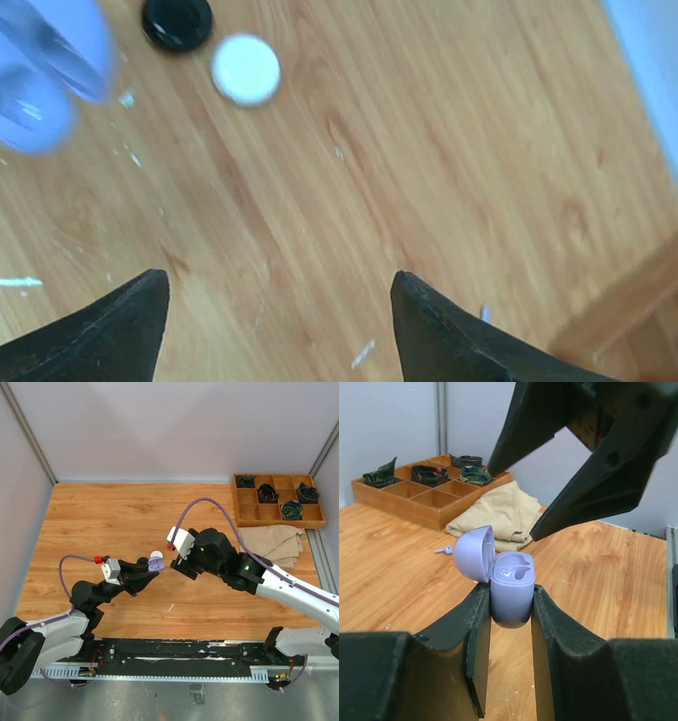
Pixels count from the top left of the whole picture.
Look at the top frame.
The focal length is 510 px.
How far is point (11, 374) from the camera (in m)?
0.07
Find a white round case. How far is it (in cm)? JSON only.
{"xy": [246, 68], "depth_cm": 35.4}
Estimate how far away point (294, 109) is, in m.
0.39
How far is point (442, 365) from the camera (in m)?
0.10
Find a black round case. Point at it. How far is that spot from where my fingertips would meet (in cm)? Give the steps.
Where the fingertips would meet: at (278, 285), depth ≈ 14.9 cm
Black round case: at (177, 16), depth ≈ 34.0 cm
Ahead = object depth - fingertip depth = 34.0 - 14.9 = 19.1 cm
Right of the fingertips ≈ -7.7 cm
Down from the fingertips ≈ -15.5 cm
Total distance = √(ahead² + right² + down²) = √(19.1² + (-7.7)² + (-15.5)²) = 25.8 cm
